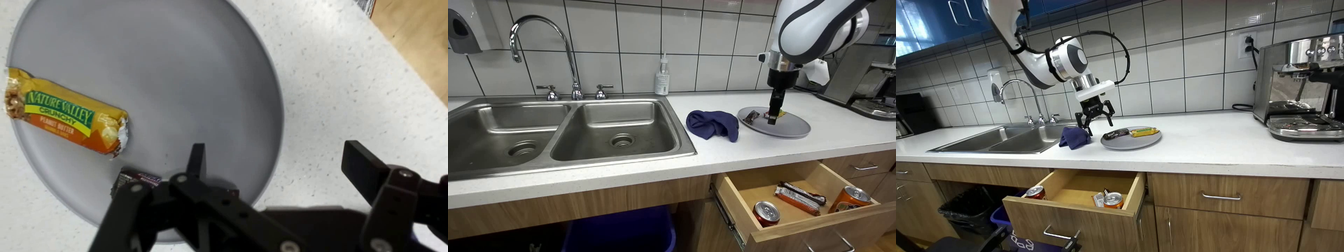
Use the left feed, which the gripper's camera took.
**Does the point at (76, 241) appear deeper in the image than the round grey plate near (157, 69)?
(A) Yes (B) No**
A

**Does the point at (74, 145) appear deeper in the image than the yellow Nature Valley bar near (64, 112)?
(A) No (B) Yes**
B

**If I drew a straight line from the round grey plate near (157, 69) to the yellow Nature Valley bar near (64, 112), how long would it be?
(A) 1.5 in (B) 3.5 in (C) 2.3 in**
B

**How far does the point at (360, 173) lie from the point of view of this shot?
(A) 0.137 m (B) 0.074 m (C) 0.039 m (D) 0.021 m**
A

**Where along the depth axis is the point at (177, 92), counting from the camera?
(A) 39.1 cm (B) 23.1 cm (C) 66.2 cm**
B

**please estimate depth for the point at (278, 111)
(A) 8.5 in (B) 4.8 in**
A

